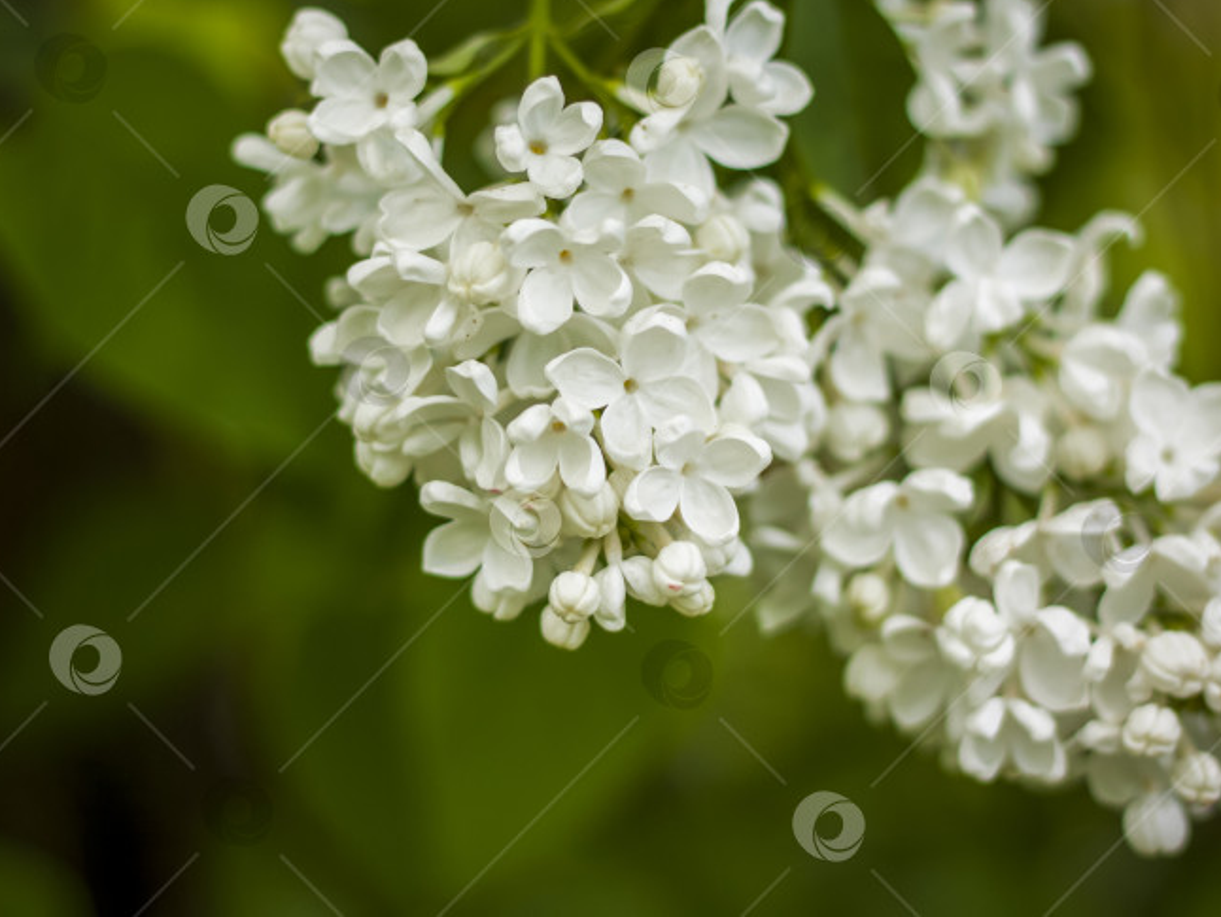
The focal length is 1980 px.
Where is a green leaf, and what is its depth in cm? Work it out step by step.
Position in the image: (146, 258)
Endpoints: (33, 87), (290, 447)
Size in the image = √((290 − 33)² + (447 − 87)²) = 442 px
Actual size ≈ 6.6 cm
Depth = focal length × actual size / size in the image = 1980 × 6.6 / 442 = 29.6 cm
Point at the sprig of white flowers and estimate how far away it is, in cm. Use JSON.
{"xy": [819, 396], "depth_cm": 24.6}
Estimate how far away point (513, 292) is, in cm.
22.1
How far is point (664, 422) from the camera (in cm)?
22.1
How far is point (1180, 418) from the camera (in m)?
0.25
